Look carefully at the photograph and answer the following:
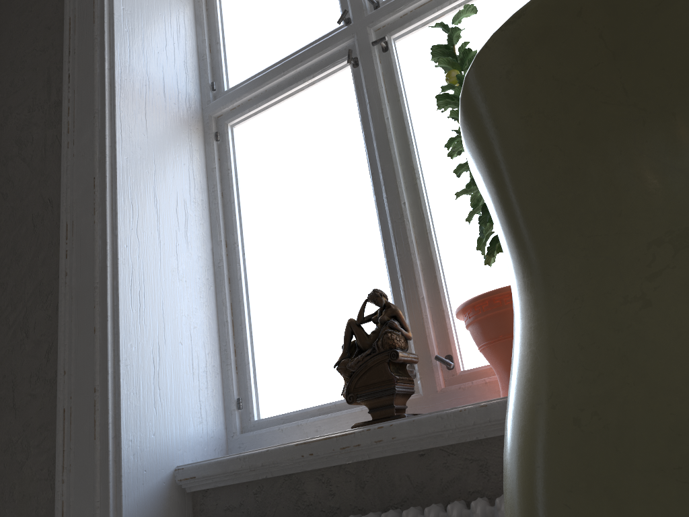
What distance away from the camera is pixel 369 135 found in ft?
5.85

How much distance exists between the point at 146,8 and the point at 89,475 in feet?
4.99

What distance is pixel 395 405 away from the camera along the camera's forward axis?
1.37 meters

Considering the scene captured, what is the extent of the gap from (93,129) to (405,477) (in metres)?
1.33

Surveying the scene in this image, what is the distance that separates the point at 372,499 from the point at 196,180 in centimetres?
120

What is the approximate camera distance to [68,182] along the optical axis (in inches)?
70.0

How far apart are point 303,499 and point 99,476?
50cm

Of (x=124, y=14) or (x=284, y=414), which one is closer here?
(x=284, y=414)

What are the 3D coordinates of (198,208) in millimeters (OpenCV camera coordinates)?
(-568, -166, 1974)

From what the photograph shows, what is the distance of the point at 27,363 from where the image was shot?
1.73 m

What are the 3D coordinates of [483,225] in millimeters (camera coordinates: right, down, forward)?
(255, -75, 1341)

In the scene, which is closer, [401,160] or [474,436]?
[474,436]

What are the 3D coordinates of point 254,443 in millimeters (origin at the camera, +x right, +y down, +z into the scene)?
(-335, 532, 1717)

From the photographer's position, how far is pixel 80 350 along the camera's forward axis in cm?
158

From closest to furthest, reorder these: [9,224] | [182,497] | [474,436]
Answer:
1. [474,436]
2. [182,497]
3. [9,224]

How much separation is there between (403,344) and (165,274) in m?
0.78

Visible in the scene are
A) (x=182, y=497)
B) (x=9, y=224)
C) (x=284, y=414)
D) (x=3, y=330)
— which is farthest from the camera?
(x=9, y=224)

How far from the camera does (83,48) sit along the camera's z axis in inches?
75.0

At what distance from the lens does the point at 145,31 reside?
2015mm

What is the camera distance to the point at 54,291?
1.75 meters

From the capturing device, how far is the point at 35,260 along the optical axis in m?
1.83

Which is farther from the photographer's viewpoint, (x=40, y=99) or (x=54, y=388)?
(x=40, y=99)

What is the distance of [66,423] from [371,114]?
1.18 meters
